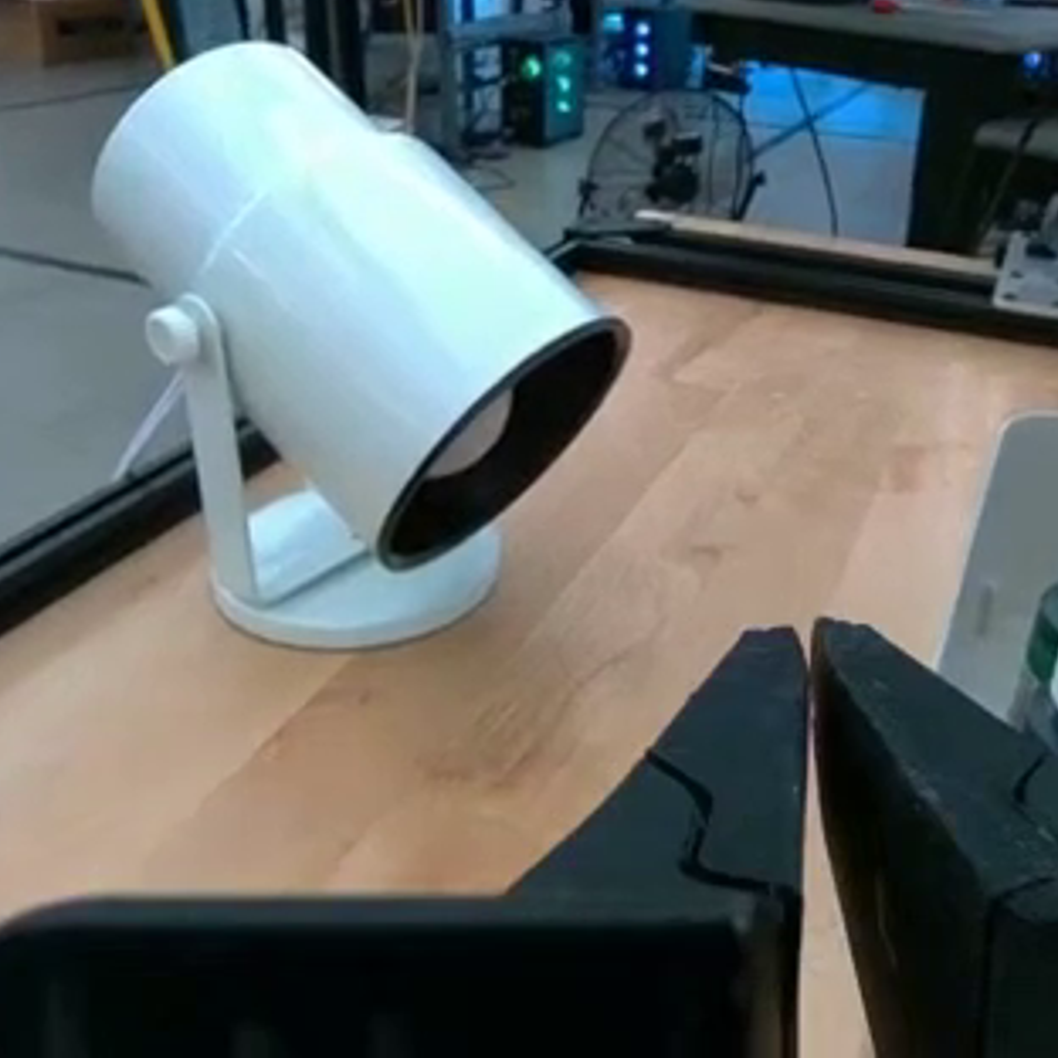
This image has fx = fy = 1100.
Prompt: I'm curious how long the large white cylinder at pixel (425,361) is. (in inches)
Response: 6.8

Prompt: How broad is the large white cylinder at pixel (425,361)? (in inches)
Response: 3.8

